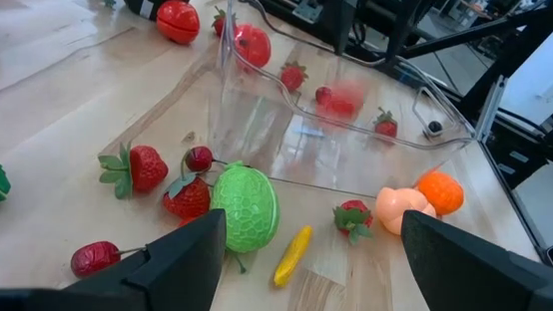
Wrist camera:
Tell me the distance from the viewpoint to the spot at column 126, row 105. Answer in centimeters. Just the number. 26.3
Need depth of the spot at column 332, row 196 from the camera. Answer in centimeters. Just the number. 27.2
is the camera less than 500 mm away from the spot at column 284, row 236 yes
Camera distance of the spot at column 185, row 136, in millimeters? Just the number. 262
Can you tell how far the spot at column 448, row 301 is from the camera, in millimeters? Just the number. 79
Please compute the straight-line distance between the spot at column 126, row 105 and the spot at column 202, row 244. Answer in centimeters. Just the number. 21.7
